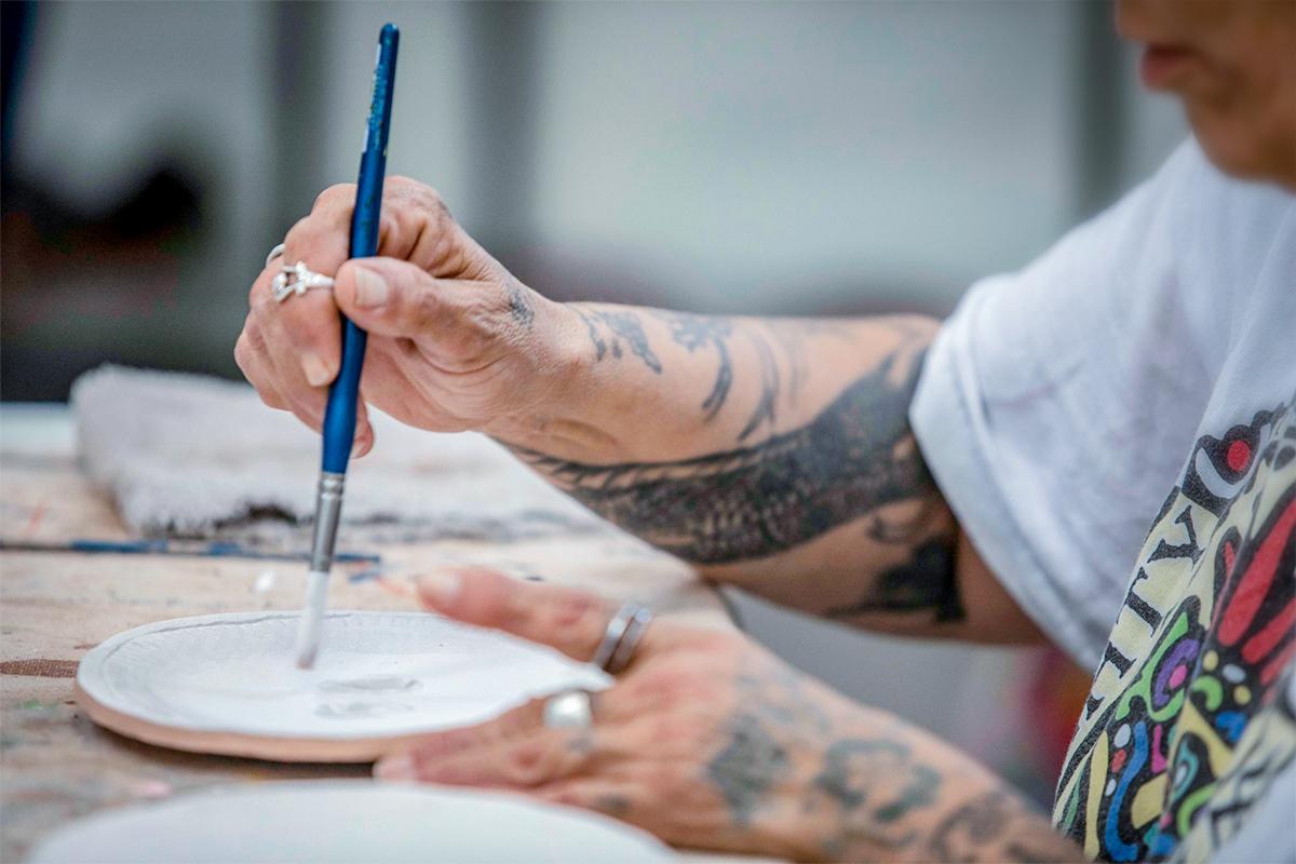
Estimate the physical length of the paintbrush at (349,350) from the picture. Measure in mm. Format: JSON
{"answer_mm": 191}

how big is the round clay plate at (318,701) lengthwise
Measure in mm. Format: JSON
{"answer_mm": 152}

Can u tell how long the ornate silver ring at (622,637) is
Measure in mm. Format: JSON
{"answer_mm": 20}

